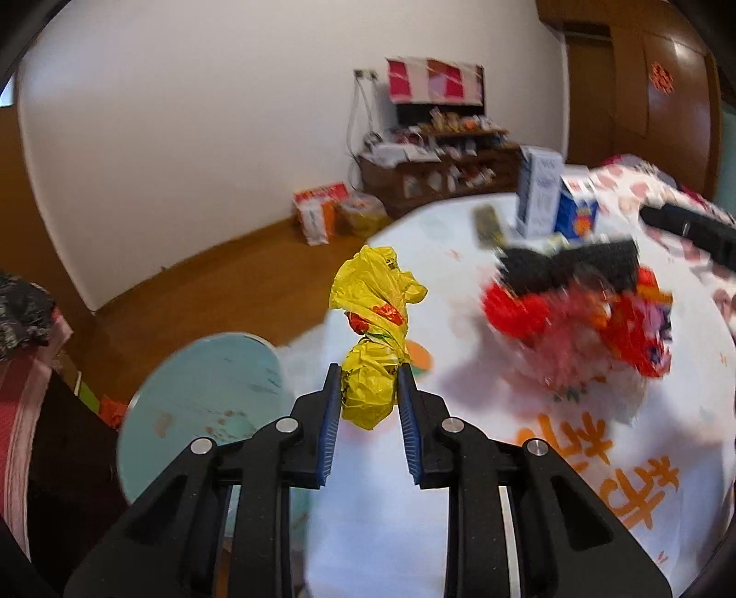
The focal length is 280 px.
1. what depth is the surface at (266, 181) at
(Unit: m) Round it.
About 1.71 meters
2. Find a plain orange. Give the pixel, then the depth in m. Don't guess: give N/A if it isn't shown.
N/A
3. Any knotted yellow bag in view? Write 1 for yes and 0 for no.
1
